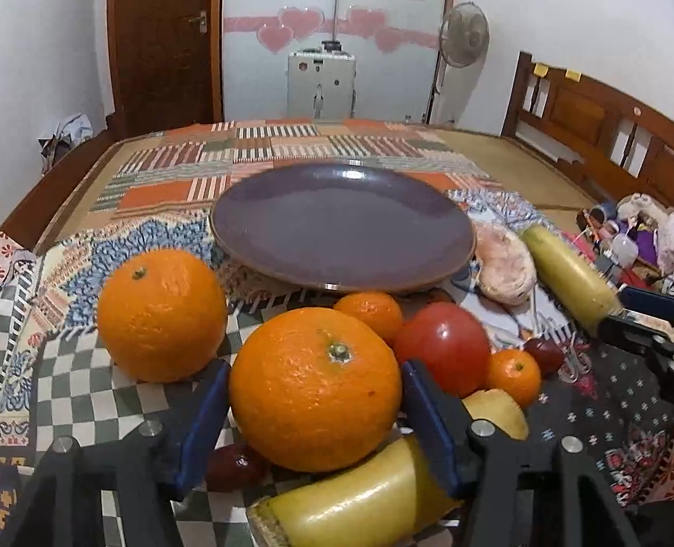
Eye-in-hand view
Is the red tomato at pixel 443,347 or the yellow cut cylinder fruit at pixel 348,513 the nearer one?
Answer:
The yellow cut cylinder fruit.
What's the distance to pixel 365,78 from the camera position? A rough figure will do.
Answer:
1839 millimetres.
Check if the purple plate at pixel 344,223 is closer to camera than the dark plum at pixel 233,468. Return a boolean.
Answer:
False
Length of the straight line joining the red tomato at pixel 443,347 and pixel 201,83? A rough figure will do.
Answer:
2652 millimetres.
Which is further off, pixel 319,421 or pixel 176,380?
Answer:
Pixel 176,380.
